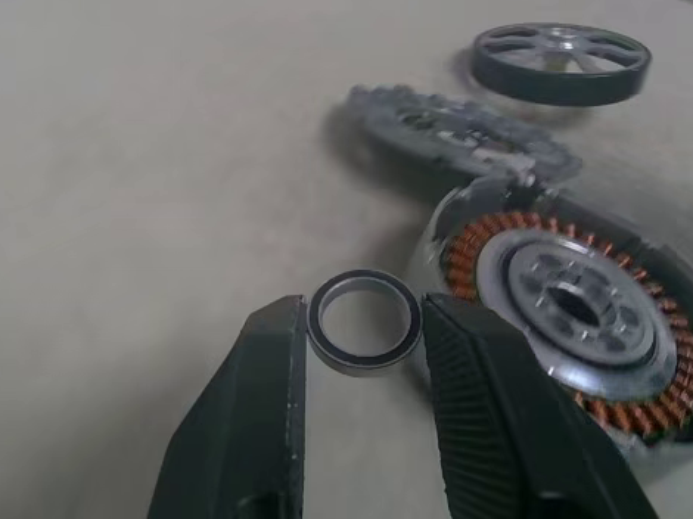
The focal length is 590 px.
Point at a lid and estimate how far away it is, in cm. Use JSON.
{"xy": [530, 149], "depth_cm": 18.1}
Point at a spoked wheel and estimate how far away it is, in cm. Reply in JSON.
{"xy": [546, 64], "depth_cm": 22.0}
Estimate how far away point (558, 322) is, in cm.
12.4
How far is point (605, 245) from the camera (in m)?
0.152
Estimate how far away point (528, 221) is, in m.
0.152
